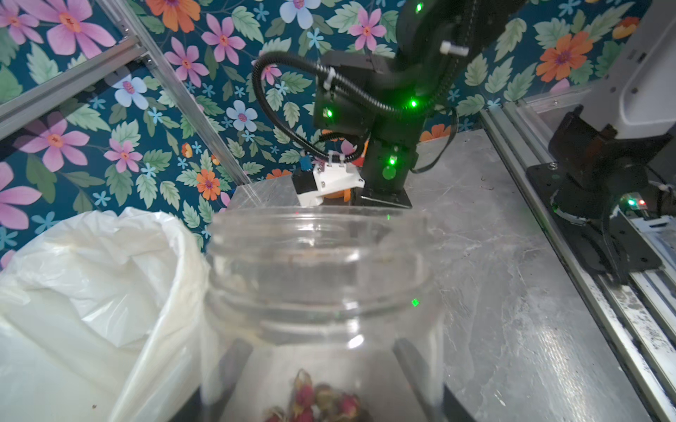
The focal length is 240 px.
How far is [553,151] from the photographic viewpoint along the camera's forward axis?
0.331 m

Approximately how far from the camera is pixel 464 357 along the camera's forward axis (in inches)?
12.25

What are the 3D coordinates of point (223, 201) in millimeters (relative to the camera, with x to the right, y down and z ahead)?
(-318, -32, 724)

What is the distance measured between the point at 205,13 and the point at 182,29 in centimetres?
6.9

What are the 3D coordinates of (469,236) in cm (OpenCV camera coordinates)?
(25.1, 4.0, 41.5)

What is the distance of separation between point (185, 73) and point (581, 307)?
2.805 ft

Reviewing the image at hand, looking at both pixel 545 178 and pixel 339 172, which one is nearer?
pixel 339 172

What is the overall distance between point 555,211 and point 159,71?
2.772ft

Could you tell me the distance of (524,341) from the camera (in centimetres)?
30.1

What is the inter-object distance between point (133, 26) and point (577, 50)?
3.066 ft

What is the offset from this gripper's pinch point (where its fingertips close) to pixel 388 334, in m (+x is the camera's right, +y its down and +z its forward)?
(0.074, 0.088, 0.191)

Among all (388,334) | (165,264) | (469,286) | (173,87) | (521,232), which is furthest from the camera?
(173,87)

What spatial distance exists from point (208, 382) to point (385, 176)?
0.244 meters

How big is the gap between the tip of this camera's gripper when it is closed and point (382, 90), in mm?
212

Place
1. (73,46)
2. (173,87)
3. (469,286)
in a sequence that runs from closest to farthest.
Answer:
(469,286) → (73,46) → (173,87)

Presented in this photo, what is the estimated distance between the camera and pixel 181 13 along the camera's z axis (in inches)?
19.59

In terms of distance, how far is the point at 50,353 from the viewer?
0.761 feet

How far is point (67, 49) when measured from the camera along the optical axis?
0.421 metres

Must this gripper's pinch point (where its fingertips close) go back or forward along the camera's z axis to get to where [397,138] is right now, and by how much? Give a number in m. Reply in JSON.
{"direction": "forward", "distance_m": 0.155}

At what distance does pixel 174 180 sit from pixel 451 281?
2.096ft

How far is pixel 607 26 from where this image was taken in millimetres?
453

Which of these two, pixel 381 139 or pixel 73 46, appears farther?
pixel 73 46

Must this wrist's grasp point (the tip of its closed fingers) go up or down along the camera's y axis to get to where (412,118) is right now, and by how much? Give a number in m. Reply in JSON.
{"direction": "up", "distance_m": 0.137}

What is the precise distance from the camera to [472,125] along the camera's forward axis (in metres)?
0.612

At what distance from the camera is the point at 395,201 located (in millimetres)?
286

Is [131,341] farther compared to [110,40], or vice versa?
[110,40]

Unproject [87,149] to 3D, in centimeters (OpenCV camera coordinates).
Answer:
(-43.9, -10.9, 43.1)
